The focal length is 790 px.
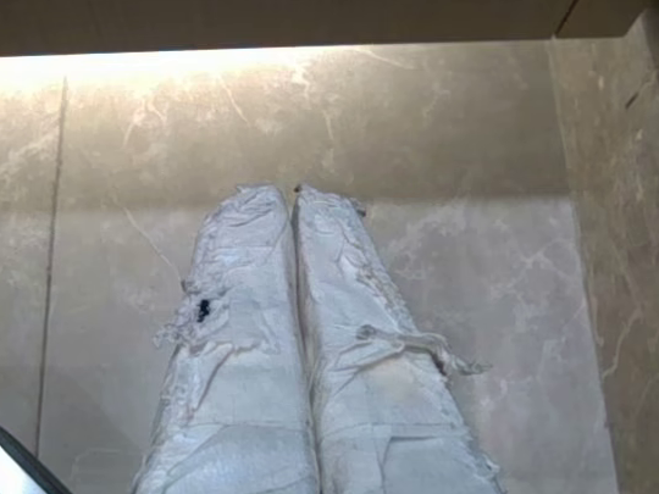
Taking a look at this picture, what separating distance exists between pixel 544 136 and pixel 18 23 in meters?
0.567

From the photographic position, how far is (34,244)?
2.676 ft

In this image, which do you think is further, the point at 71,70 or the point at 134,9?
the point at 71,70

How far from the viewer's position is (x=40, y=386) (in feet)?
2.508

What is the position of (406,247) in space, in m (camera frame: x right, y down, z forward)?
(0.077, 0.000, 0.843)

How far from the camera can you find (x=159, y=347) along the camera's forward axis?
2.595ft

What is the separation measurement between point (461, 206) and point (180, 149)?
1.023 feet

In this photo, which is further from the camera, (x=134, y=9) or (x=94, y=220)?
(x=94, y=220)

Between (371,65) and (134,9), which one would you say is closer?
(134,9)

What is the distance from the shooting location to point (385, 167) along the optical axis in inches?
34.40

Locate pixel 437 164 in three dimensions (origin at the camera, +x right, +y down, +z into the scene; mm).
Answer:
(113, -90, 880)

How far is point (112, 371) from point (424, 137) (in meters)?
0.421

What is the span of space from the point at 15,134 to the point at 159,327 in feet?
0.934

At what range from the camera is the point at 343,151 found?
0.877 meters

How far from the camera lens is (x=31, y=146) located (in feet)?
2.800

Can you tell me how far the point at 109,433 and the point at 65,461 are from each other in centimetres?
5.1

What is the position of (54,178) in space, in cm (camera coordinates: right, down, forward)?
(-30.7, -7.7, 84.3)

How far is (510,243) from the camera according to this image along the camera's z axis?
0.855m

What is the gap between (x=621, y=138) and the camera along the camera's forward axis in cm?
76.6

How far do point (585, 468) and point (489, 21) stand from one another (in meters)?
0.426

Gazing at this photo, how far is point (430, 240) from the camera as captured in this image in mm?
848
